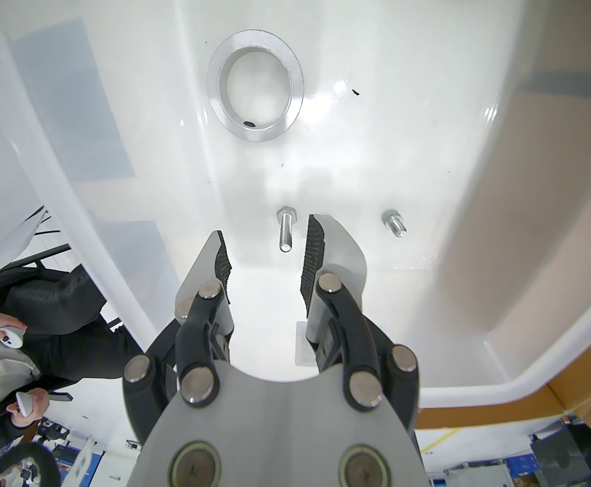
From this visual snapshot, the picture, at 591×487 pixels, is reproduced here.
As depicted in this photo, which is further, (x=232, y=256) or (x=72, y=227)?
(x=232, y=256)

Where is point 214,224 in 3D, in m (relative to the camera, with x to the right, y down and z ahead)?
(-0.056, -0.010, 0.178)

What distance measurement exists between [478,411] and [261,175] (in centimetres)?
35.7

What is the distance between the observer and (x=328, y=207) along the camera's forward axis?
160 millimetres

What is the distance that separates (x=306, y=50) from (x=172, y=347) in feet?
0.48

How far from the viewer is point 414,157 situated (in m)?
0.14

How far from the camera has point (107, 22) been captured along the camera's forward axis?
4.26 inches

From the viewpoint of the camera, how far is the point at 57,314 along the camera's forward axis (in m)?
0.60

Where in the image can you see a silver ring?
(256, 90)

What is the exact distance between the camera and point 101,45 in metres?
0.11

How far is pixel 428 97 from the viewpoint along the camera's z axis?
11.6 cm

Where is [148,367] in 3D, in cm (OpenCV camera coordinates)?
(-4.1, 4.0, 6.6)

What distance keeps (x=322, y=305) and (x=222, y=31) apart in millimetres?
142

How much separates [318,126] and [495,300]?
15.0 centimetres

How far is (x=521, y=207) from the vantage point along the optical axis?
0.11 metres

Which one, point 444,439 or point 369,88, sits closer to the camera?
point 369,88

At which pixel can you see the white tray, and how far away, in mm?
[461,396], 112 mm

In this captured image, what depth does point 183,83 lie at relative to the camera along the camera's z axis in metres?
0.12
